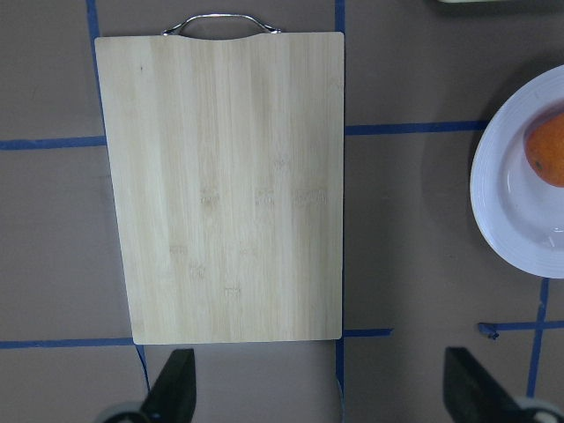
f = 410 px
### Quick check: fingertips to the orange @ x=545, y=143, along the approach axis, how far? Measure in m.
Around 0.245 metres forward.

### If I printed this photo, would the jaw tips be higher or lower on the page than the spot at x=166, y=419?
In the photo, the jaw tips appear higher than the spot at x=166, y=419.

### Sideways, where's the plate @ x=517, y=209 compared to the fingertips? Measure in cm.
Estimate: 23.3 centimetres right.

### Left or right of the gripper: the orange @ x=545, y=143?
The orange @ x=545, y=143? right.

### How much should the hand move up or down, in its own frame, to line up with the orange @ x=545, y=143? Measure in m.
It's 0.098 metres up in the gripper's frame.

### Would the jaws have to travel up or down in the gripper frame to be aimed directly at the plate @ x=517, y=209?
Move the gripper up.

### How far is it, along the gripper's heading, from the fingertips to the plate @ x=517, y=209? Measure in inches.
The plate @ x=517, y=209: 11.0 inches.

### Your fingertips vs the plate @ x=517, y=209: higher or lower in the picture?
The fingertips are lower in the picture.

